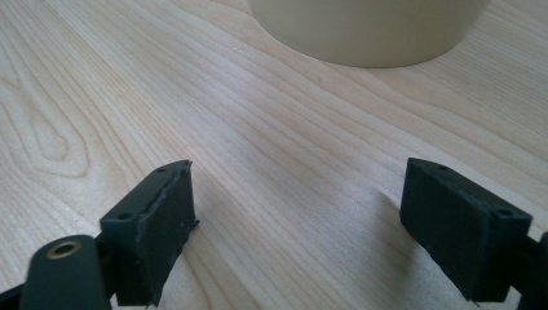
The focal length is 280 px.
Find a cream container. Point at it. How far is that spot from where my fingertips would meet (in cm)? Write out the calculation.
Where the fingertips would meet: at (295, 171), depth ≈ 11.2 cm
Cream container: at (361, 32), depth ≈ 12.4 cm
Ahead = object depth − fingertip depth = 12.4 − 11.2 = 1.2 cm
Right of the fingertips ≈ 3.0 cm
Down from the fingertips ≈ -6.0 cm
Straight-line distance = √(ahead² + right² + down²) = √(1.2² + 3.0² + (-6.0)²) = 6.8 cm
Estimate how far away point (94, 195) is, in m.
0.107
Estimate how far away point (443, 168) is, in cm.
8.1
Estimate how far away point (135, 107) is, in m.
0.128
